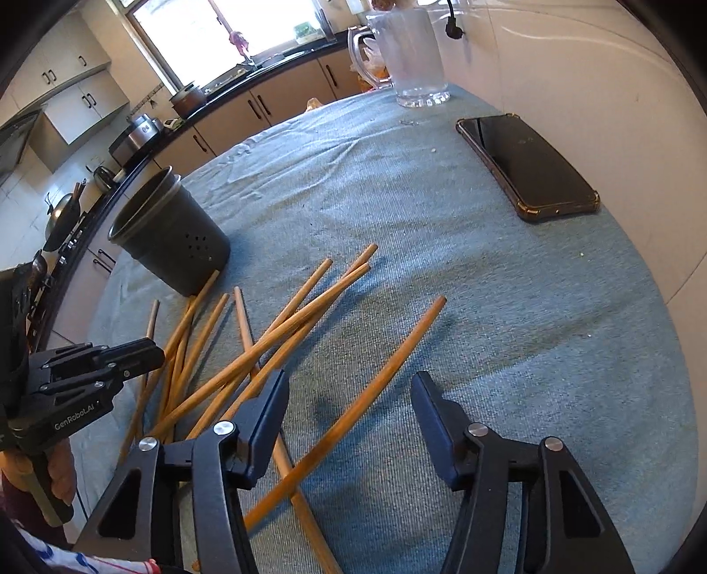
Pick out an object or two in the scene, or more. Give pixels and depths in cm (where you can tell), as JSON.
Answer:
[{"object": "black phone", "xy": [530, 168], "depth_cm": 15.9}, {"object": "clear glass jug", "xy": [407, 58]}]

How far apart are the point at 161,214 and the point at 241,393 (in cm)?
14.2

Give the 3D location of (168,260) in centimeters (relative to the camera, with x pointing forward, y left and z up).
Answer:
(18.5, 14.8, 3.7)

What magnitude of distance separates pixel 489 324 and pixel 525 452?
77 millimetres

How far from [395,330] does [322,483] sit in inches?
3.55

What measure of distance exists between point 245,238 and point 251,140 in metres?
0.300

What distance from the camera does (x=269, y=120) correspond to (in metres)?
1.110

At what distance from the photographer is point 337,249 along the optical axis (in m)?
0.190

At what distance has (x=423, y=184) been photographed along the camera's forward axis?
0.197 m

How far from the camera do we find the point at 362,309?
0.521 ft

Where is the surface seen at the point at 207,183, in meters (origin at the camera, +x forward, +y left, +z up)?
(0.374, 0.235, 0.202)

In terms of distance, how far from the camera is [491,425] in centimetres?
10.3

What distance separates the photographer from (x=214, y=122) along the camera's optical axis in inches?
41.22

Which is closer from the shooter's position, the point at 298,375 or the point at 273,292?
the point at 298,375

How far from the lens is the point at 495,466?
0.056m

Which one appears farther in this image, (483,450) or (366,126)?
(366,126)

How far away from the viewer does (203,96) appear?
1.186 metres

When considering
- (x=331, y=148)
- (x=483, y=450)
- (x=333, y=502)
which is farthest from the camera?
(x=331, y=148)
